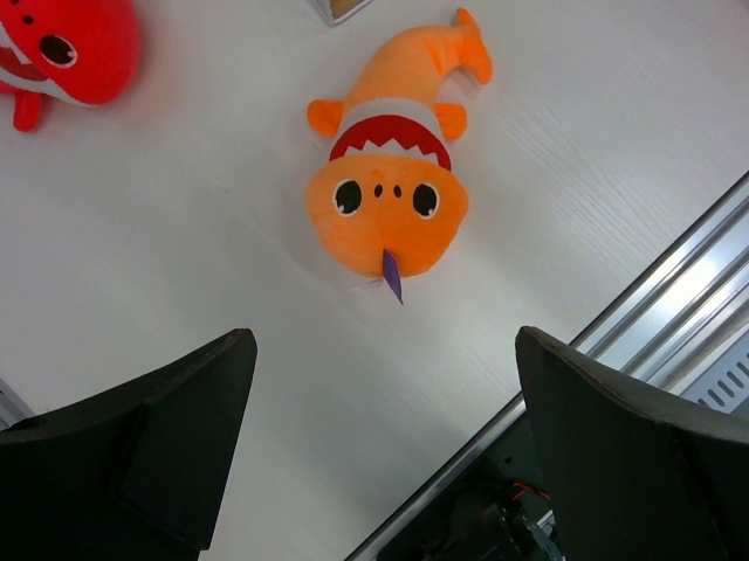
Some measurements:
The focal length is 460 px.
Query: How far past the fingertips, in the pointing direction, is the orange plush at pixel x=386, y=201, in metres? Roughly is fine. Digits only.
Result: 0.15
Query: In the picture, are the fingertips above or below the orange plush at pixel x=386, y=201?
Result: below
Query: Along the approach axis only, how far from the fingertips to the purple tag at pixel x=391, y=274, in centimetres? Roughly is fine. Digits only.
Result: 12
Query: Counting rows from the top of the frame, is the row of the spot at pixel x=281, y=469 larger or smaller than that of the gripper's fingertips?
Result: larger
